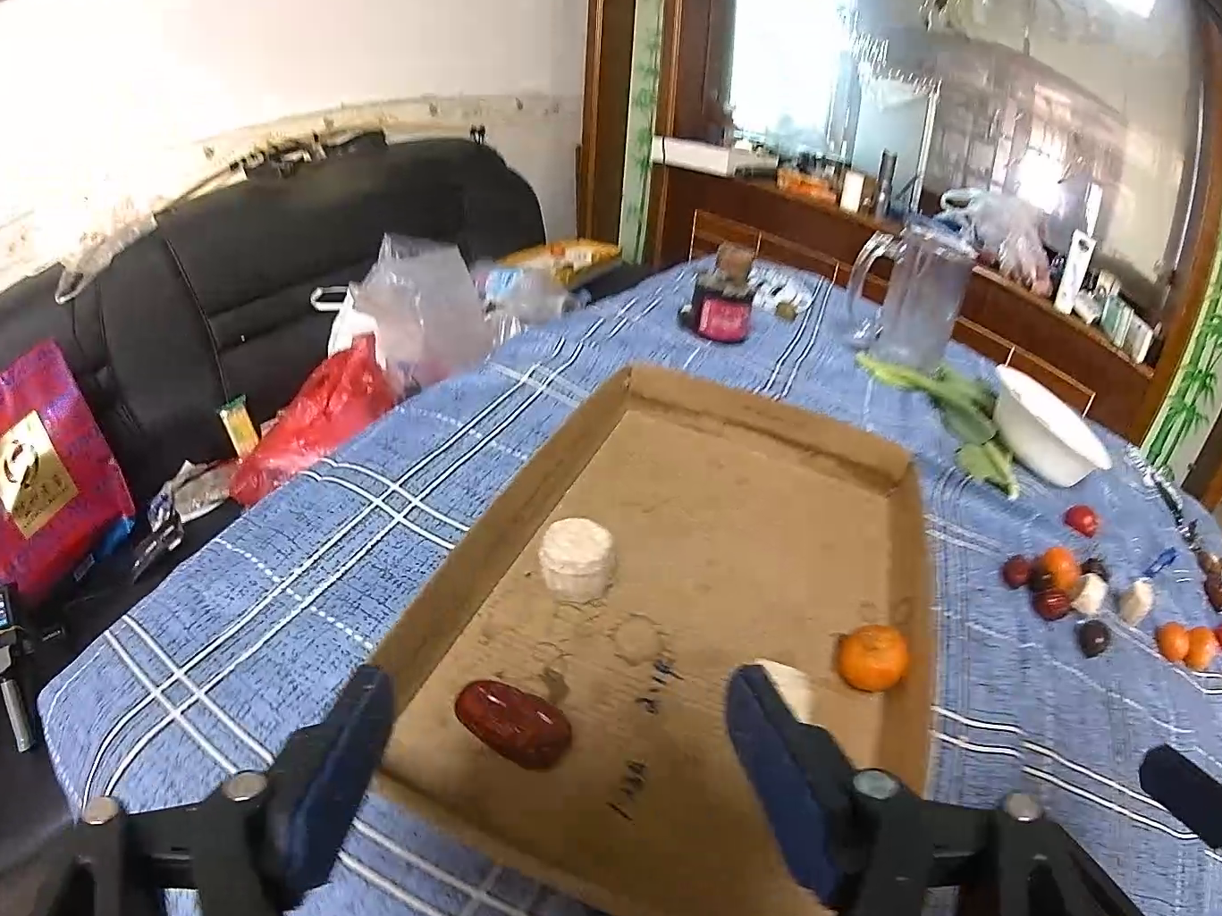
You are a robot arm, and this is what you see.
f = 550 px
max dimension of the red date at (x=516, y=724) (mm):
45
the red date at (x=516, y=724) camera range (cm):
18.5
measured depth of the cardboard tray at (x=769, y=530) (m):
0.297
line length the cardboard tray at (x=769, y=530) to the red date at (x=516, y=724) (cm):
18.8
